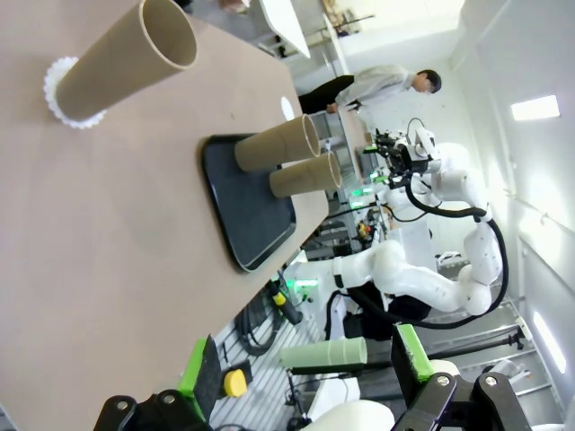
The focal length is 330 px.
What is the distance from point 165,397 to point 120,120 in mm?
393

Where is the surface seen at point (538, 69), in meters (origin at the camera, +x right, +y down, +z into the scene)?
(2.245, -1.352, 2.068)

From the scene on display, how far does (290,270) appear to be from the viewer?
113.3 cm

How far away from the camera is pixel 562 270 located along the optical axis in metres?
2.318

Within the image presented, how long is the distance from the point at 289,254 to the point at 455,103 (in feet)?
16.203

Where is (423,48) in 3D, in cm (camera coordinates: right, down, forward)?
(178.9, -226.8, 363.0)

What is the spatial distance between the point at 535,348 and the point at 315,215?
11.316ft

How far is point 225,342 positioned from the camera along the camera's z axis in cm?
72.4

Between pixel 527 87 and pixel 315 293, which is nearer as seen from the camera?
pixel 315 293

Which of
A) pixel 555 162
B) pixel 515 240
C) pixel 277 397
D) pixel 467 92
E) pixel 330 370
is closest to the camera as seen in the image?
pixel 330 370

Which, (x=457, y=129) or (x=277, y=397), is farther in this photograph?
(x=457, y=129)

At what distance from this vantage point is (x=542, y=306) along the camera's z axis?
2.894 metres

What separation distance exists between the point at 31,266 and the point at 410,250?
259.3 centimetres

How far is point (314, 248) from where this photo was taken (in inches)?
116.59

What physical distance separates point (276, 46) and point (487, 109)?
9.466 ft

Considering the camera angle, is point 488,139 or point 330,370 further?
point 488,139

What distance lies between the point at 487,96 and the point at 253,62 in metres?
3.895

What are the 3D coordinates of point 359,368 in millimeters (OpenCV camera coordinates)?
(181, 368, 747)

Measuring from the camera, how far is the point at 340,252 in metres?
2.539

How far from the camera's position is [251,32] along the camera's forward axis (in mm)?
3312

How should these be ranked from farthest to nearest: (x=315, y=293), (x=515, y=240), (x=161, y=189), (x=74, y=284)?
(x=515, y=240) → (x=315, y=293) → (x=161, y=189) → (x=74, y=284)

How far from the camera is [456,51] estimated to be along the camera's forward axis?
12.560ft

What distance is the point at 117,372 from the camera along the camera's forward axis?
0.302 meters
